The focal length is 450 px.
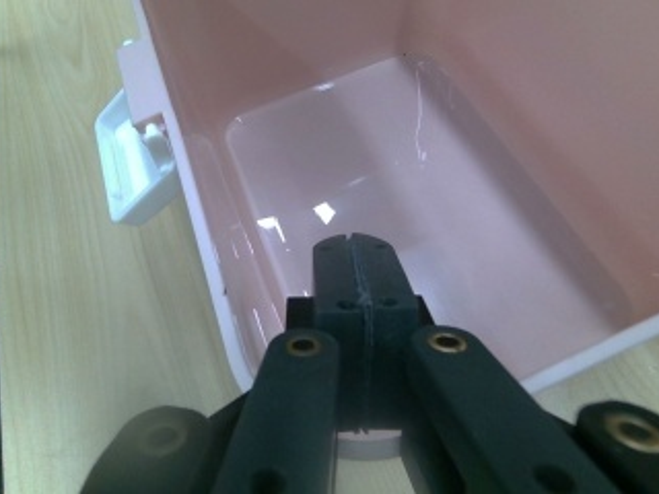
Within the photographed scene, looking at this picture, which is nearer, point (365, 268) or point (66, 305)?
point (365, 268)

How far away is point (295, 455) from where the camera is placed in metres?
0.05

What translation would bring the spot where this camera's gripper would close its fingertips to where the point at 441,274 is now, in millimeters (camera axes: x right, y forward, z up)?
(50, 107, -7)

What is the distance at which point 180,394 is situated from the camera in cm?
20.5

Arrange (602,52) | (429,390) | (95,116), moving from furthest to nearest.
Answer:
(95,116) → (602,52) → (429,390)

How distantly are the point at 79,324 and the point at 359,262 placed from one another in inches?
7.43

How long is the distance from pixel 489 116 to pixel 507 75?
24 mm

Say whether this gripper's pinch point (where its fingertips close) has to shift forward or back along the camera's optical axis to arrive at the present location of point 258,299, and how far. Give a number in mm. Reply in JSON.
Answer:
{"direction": "forward", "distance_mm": 104}

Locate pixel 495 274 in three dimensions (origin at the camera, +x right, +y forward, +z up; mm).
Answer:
(79, 217, -13)

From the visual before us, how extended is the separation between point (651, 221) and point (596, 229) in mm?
24

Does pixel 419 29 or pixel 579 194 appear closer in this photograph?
pixel 579 194

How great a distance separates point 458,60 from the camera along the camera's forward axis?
0.27 m

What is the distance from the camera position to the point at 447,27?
264 millimetres

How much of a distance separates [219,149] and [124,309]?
0.345ft

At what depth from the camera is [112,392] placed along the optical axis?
0.21 meters

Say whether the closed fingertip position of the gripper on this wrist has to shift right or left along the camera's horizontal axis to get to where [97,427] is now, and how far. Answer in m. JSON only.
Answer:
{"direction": "left", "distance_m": 0.111}

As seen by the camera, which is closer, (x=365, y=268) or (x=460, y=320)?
(x=365, y=268)

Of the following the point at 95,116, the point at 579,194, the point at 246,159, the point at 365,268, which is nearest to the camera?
the point at 365,268

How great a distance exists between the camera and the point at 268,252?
0.23 metres

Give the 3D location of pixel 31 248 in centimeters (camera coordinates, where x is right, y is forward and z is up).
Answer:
(-17.2, 25.0, -0.1)

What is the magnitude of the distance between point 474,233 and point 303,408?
0.19 meters

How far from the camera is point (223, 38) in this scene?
229mm

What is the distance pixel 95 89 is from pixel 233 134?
0.12 metres

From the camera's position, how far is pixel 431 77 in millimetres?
276

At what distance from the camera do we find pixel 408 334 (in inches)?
3.18

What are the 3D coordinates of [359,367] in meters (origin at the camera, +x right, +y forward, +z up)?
(0.005, 0.081, -0.022)

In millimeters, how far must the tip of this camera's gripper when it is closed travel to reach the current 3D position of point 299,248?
121
